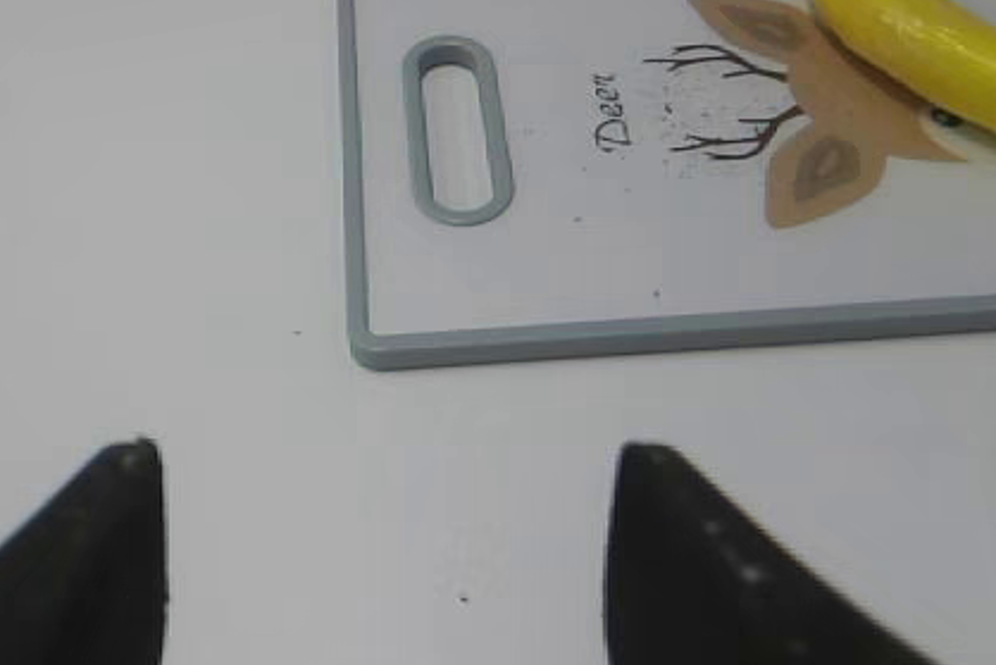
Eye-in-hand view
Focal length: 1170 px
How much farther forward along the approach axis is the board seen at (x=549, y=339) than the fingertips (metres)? 0.271
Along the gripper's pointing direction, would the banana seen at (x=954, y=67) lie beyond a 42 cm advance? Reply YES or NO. NO
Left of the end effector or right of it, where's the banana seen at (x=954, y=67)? right
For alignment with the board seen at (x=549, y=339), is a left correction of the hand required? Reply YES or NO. NO
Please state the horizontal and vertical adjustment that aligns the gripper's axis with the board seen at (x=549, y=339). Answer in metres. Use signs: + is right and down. (0.061, 0.111)
